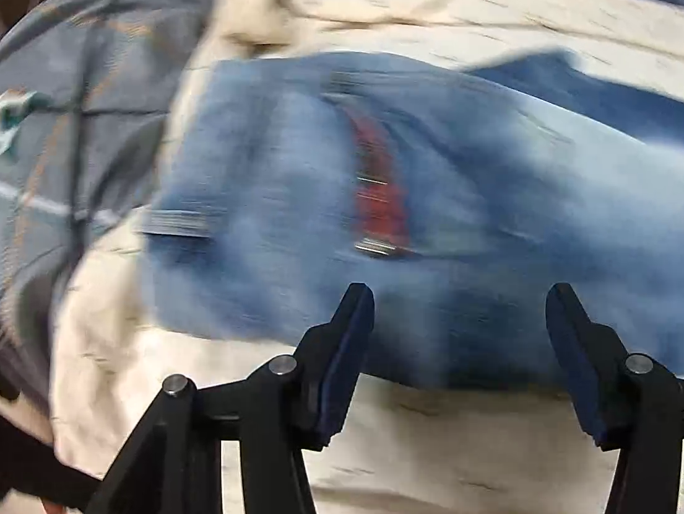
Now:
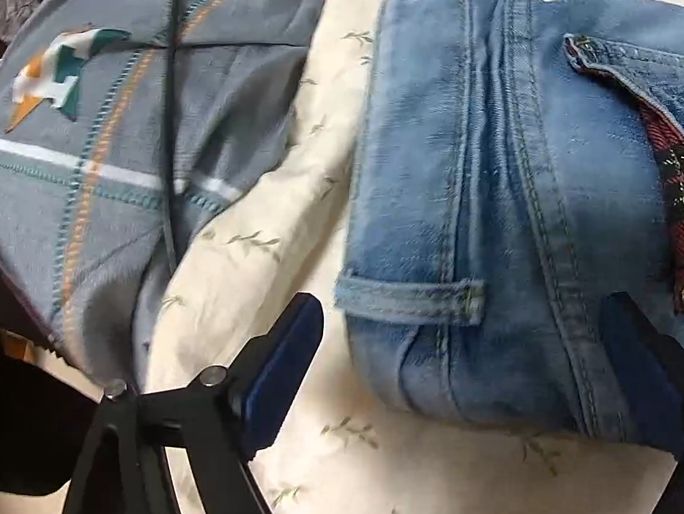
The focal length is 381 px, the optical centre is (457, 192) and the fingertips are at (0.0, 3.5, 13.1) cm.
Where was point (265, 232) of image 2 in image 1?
[129, 244]
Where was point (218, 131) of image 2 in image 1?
[107, 178]
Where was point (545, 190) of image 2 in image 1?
[274, 175]
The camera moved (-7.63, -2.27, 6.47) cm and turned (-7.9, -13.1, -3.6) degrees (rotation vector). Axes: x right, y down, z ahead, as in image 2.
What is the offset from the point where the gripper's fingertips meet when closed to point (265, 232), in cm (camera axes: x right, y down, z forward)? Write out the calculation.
Match in image 1: (129, 244)
Lens distortion: too large to triangulate
Depth by eye ≈ 14.3 cm
Right of the camera ≈ -7.9 cm
Down from the camera ≈ 1.6 cm
From the fingertips = (right, down, depth) - fingertips = (-7.9, 1.6, 14.3) - (0.0, 3.5, 13.1) = (-7.9, -1.9, 1.2) cm
Between the fingers? no
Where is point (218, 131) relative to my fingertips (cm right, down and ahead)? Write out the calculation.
Match in image 1: (107, 178)
Lens distortion: too large to triangulate
Depth by eye ≈ 15.8 cm
Right of the camera ≈ -11.7 cm
Down from the camera ≈ -3.0 cm
From the fingertips = (right, down, depth) - fingertips = (-11.7, -3.0, 15.8) - (0.0, 3.5, 13.1) = (-11.7, -6.5, 2.7) cm
Between the fingers? no
